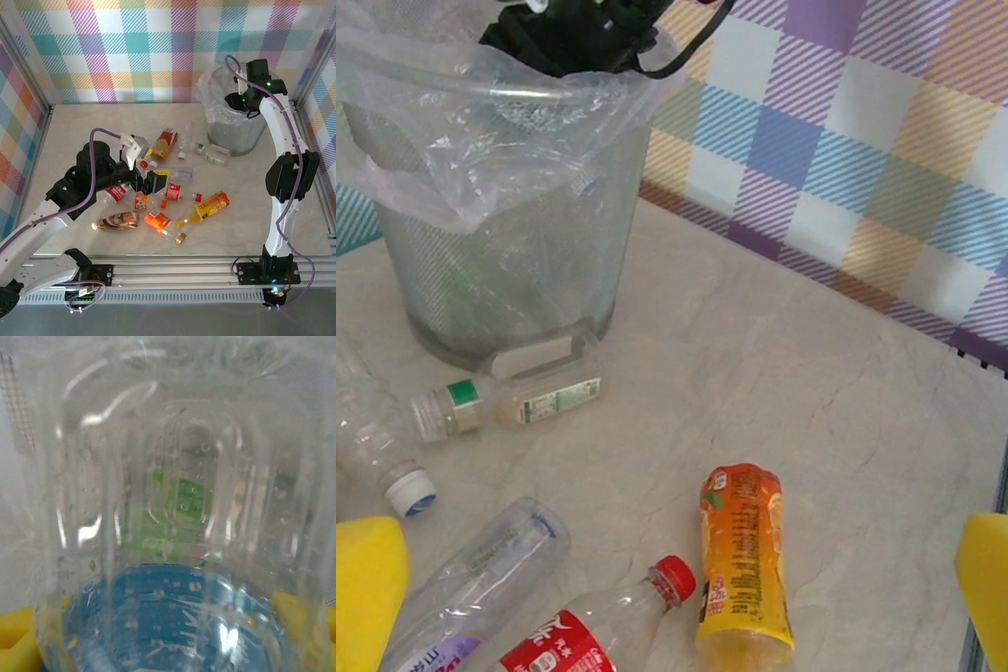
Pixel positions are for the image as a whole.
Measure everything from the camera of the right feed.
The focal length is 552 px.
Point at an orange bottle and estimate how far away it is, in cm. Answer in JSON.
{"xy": [741, 561], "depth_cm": 36.3}
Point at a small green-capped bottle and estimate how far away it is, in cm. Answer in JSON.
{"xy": [510, 406], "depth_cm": 46.0}
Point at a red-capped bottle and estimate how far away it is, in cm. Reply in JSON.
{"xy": [602, 622], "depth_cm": 32.5}
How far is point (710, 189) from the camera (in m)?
0.826
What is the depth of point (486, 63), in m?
0.320
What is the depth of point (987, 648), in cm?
8.6
